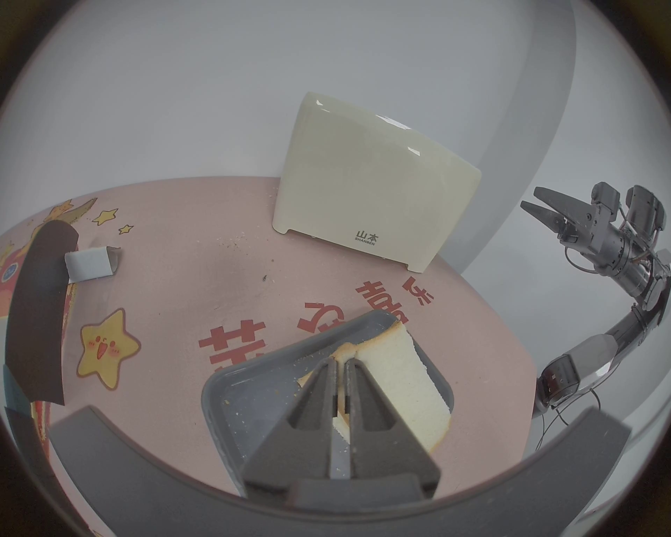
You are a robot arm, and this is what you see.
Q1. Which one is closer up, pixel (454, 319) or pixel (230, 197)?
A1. pixel (454, 319)

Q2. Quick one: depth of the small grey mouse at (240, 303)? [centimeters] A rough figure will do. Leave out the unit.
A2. not in frame

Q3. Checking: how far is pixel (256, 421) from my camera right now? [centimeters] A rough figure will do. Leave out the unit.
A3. 8

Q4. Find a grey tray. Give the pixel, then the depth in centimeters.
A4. (259, 399), 9 cm

